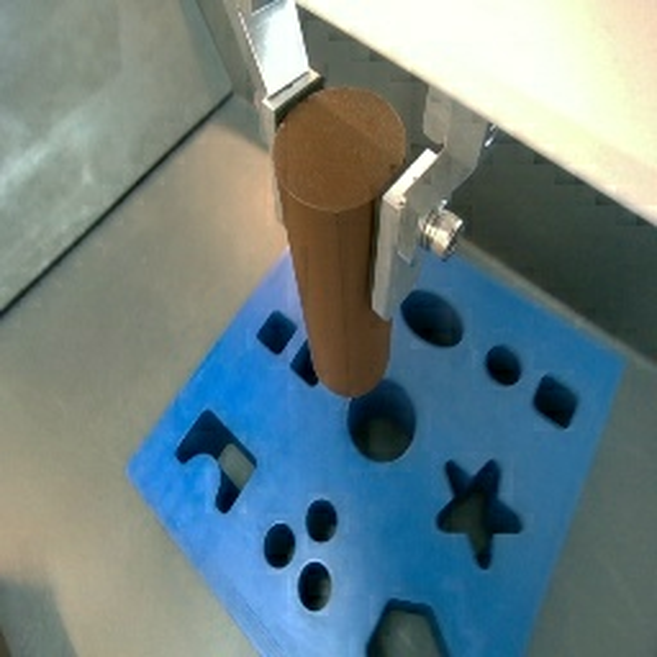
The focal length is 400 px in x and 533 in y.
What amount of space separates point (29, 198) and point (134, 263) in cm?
12.3

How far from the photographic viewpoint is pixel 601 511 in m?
0.258

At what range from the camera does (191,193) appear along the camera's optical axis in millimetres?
439

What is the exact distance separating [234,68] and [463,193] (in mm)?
307

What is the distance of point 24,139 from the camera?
0.411m

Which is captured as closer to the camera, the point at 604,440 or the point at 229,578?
the point at 229,578

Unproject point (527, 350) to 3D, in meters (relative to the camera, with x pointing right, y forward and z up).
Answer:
(0.134, 0.258, -0.011)

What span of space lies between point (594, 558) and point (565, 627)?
1.50 inches

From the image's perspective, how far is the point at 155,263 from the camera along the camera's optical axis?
1.325 ft

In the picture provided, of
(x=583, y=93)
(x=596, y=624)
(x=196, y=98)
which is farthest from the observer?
(x=196, y=98)

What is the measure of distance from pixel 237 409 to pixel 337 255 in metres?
0.168

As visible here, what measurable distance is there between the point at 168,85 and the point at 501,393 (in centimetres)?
44.5

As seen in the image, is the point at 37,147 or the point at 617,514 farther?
the point at 37,147

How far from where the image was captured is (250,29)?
0.384 feet

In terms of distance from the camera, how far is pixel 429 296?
0.948 feet

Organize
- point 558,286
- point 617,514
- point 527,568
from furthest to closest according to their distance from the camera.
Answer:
point 558,286 > point 617,514 > point 527,568

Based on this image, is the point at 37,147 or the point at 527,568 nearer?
the point at 527,568

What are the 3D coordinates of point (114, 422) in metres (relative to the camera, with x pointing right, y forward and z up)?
(-0.174, 0.335, -0.059)

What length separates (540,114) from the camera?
0.071 meters

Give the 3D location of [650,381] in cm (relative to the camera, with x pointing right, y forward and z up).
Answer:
(23.9, 28.8, -2.9)

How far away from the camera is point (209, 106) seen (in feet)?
1.615

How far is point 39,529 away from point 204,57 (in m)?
0.418

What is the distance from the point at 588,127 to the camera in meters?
0.067
